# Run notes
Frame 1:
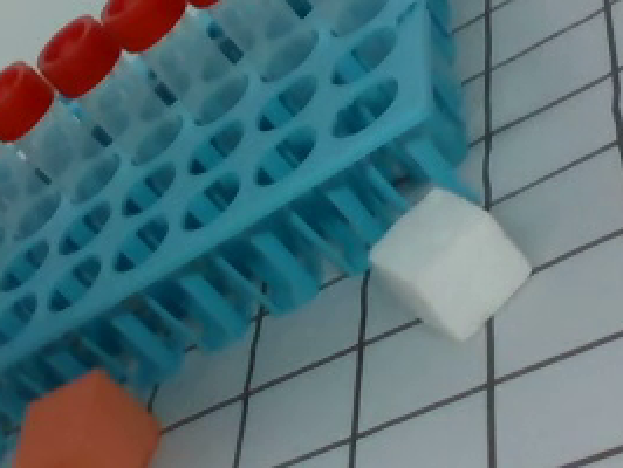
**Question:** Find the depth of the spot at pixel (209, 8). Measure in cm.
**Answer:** 47.6 cm

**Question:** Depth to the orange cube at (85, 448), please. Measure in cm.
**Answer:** 43.6 cm

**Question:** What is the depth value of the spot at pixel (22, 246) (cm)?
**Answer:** 52.0 cm

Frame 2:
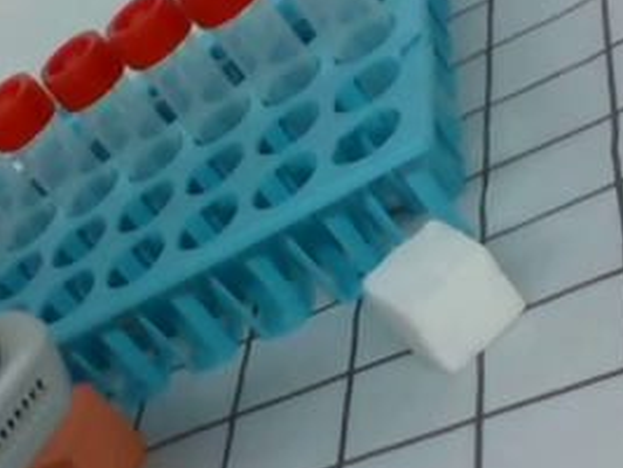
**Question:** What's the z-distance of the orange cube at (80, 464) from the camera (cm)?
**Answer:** 43.9 cm

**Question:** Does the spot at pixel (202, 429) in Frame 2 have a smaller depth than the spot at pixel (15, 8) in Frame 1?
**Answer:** Yes

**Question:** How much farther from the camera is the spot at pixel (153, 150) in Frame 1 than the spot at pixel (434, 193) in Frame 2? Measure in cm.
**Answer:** 6.6 cm

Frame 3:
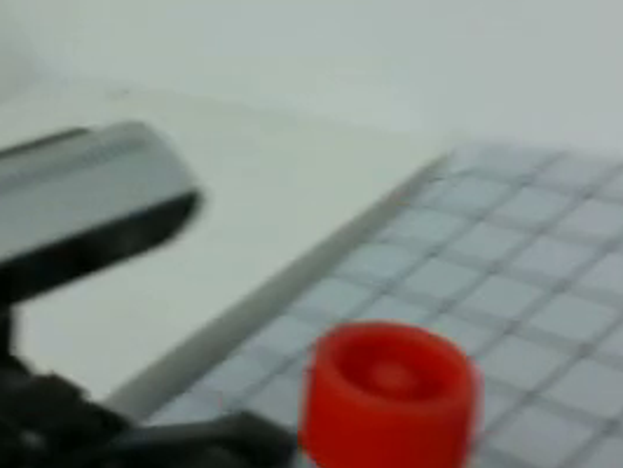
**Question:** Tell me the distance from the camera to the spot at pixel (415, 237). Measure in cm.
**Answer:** 83.0 cm

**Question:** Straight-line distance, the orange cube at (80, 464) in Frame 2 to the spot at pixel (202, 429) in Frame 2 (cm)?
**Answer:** 4.4 cm

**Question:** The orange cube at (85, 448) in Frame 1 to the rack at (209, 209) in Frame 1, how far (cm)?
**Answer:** 8.9 cm

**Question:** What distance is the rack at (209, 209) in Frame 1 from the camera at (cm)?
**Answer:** 46.8 cm

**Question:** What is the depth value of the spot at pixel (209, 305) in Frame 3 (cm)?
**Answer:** 85.9 cm

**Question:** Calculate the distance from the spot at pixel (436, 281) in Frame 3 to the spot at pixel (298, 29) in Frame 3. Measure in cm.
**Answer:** 27.0 cm

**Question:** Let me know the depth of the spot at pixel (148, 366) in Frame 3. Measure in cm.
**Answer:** 82.6 cm

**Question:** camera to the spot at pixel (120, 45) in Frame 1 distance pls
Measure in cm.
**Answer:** 48.0 cm

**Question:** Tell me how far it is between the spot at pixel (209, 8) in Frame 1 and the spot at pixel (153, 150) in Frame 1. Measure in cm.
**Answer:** 5.9 cm

